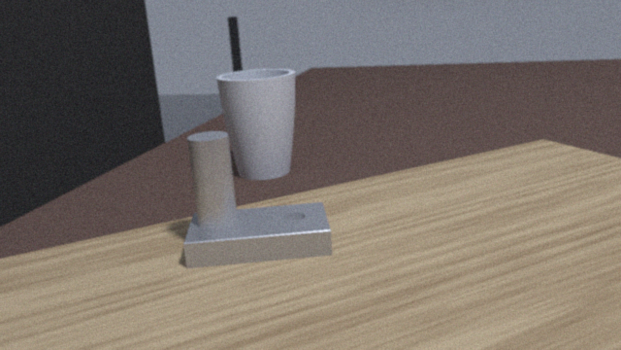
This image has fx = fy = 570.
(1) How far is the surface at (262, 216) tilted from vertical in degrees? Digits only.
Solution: 90
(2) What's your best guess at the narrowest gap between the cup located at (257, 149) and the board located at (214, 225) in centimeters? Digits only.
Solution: 9.7
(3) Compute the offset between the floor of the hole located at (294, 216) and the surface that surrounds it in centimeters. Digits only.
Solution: 0.3
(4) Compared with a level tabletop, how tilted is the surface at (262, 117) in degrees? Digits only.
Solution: 84
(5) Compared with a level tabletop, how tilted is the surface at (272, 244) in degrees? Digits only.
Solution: 90
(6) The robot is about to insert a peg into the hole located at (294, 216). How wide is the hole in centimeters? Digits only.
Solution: 1.2
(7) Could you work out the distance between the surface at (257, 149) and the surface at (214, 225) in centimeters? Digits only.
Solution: 12.7
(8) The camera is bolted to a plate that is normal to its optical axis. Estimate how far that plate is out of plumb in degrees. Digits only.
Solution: 18
